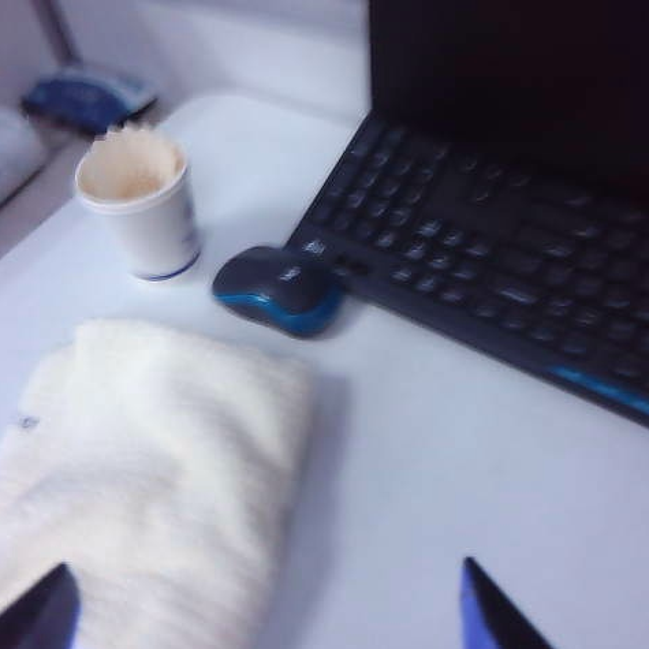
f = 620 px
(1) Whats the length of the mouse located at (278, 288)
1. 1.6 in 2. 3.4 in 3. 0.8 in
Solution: 2
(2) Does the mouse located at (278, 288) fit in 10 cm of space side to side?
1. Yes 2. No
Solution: 1
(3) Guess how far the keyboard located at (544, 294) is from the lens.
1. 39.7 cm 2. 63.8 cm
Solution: 1
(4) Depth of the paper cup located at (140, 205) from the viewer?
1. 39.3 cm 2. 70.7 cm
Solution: 1
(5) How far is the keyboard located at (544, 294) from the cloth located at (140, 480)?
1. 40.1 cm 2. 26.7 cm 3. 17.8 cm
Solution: 2
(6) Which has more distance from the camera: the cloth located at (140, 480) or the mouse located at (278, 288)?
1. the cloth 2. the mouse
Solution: 2
